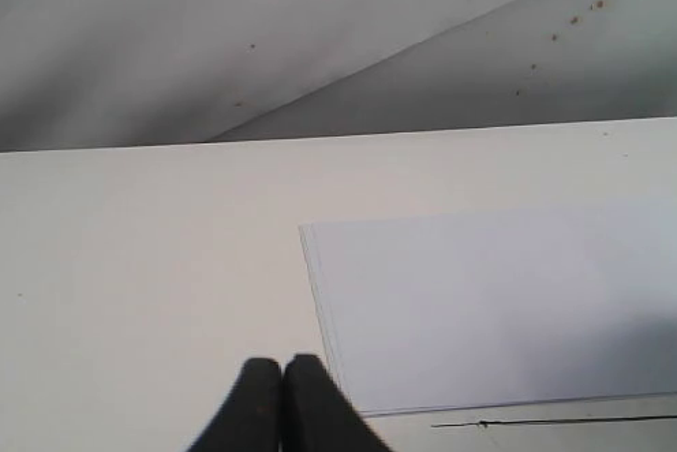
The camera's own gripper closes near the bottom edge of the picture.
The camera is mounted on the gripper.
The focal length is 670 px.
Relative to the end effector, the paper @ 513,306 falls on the right.
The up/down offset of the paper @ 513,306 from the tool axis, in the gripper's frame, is 4.6 in down.
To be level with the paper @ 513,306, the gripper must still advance 12.0 in.
